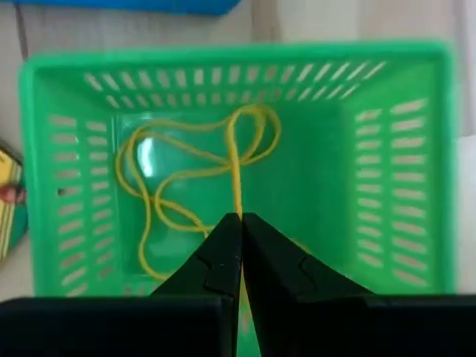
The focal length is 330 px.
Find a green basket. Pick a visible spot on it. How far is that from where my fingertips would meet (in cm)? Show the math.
Where the fingertips would meet: pixel (248, 233), depth ≈ 10.9 cm
Green basket: pixel (397, 178), depth ≈ 13.5 cm
Forward = object depth − fingertip depth = 13.5 − 10.9 = 2.6 cm
Right of the fingertips ≈ 6.5 cm
Down from the fingertips ≈ -1.8 cm
Total distance = √(forward² + right² + down²) = √(2.6² + 6.5² + (-1.8)²) = 7.2 cm
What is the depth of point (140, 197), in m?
0.168
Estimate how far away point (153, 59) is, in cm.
11.1
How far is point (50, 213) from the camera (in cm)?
12.0
